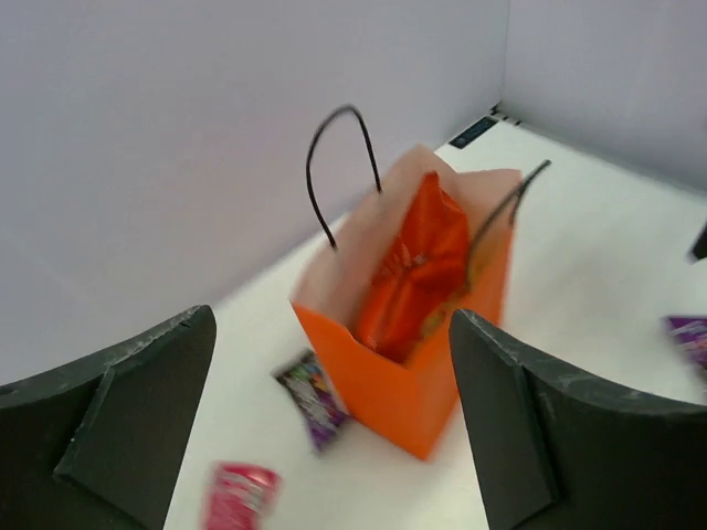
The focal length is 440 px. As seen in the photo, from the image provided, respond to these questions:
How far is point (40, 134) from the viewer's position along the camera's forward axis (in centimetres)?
43.0

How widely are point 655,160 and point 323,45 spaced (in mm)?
558

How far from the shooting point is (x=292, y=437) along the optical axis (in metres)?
0.532

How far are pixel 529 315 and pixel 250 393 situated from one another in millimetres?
391

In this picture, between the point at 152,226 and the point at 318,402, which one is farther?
the point at 152,226

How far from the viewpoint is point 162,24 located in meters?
0.441

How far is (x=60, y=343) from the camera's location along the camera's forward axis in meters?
0.586

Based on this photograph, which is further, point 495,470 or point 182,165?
point 182,165

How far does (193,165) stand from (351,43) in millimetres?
276

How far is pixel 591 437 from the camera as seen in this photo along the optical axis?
0.064 metres

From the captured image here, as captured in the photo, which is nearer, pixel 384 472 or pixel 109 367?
pixel 109 367

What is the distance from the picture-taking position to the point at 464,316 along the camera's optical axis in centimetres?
13.5

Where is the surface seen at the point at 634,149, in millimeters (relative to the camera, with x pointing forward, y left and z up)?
(711, -480, 198)

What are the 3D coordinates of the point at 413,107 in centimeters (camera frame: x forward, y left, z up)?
(75.2, -11.9, 28.1)

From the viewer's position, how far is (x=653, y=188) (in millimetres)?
692

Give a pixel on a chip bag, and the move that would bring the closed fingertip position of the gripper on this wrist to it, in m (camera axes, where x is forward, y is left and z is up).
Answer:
[414,265], offset (0.203, -0.062, 0.020)

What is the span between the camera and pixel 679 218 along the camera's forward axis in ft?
2.123

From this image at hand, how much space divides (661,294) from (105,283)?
0.746m
